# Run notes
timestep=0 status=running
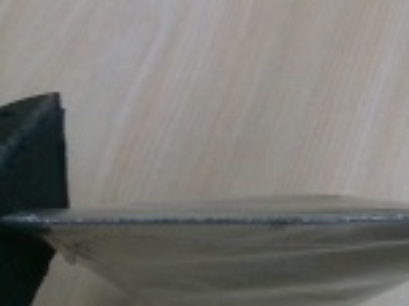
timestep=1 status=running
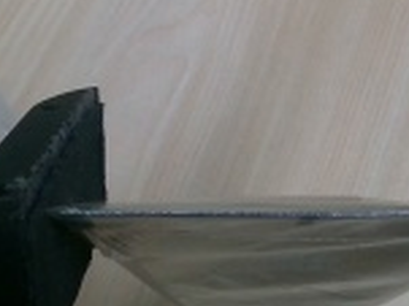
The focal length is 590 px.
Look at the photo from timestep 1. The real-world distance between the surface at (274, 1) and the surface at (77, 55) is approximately 9.2 cm.
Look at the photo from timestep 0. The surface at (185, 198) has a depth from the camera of 21.4 cm.
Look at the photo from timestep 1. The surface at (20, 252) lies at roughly 7.1 cm from the camera.
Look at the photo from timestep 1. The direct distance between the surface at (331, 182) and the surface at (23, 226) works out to 18.1 cm.
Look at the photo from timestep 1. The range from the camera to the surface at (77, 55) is 25.8 cm.
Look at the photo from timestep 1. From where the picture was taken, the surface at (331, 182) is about 23.6 cm away.
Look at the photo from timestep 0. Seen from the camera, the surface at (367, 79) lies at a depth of 22.4 cm.
